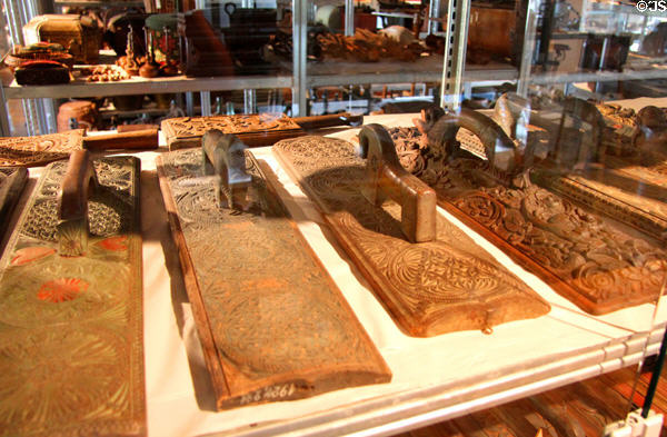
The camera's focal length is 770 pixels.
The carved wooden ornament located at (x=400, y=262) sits 1.05 meters from the camera.
